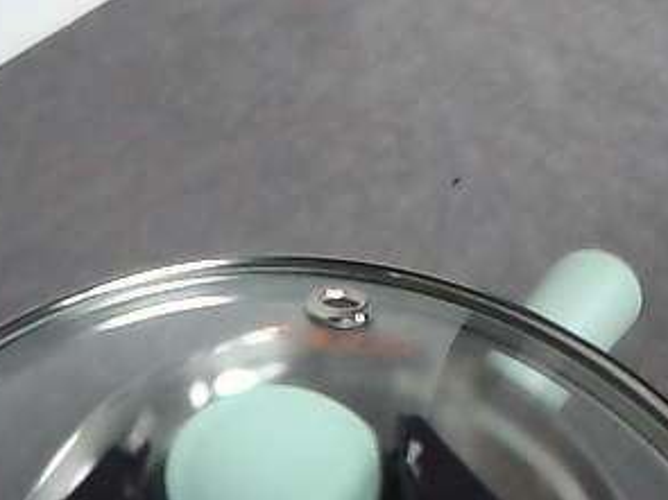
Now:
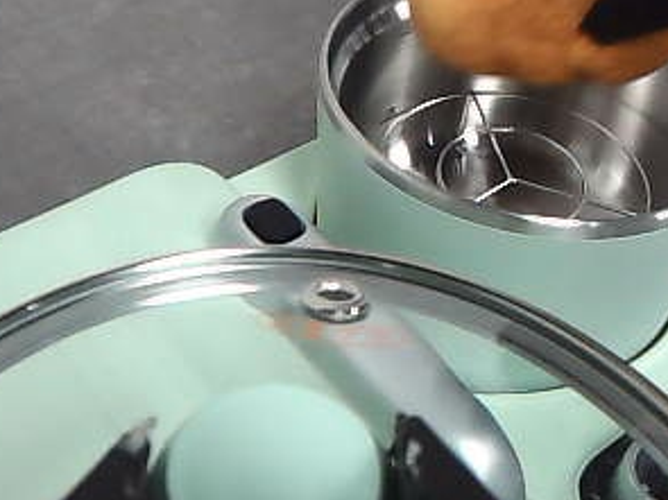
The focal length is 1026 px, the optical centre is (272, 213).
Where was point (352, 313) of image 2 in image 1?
moved
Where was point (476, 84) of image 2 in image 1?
out of view
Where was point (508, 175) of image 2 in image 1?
out of view
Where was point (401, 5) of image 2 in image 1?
hidden
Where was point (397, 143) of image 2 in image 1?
out of view
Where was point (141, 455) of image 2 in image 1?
on the gripper
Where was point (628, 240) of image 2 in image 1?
out of view
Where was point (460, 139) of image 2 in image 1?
out of view
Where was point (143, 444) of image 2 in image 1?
on the gripper
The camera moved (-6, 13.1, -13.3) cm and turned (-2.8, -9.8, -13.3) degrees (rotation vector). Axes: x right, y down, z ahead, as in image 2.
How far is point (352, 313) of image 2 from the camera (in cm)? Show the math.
In image 1: it moved, so can't triangulate
Estimated depth ~ 20.2 cm
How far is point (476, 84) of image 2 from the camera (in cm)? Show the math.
In image 1: out of view, so can't triangulate
Estimated depth ~ 44.1 cm
